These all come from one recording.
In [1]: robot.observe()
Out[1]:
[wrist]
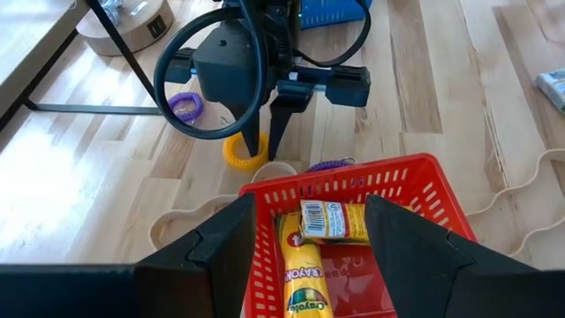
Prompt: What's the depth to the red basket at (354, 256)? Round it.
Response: ~9 in

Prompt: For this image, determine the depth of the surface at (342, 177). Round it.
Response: ~9 in

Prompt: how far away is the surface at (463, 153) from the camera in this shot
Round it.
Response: ~11 in

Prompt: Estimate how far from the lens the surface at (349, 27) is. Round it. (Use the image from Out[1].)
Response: ~16 in

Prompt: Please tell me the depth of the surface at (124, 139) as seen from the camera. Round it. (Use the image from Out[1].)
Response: ~13 in

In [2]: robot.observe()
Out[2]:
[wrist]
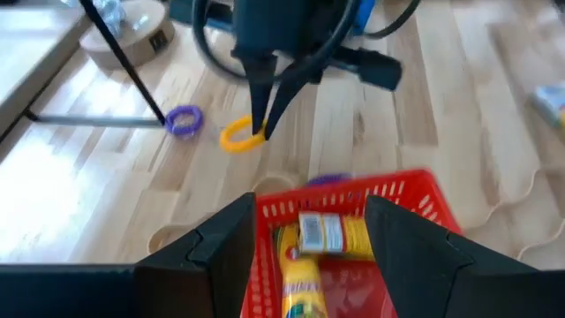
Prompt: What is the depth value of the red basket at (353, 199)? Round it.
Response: ~9 in

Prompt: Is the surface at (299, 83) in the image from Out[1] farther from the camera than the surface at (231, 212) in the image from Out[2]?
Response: yep

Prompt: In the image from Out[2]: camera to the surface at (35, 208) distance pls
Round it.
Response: ~12 in

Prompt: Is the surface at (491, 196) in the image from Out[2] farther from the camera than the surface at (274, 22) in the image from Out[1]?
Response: yep

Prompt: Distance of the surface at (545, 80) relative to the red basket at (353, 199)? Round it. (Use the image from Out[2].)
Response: ~11 in

